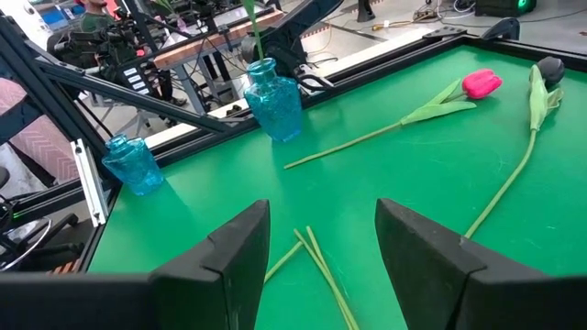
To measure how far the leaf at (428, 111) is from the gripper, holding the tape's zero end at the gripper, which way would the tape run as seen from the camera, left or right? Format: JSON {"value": "right"}
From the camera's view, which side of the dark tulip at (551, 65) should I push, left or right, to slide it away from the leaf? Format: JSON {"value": "left"}
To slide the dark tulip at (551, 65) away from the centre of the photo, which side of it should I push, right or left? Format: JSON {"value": "left"}
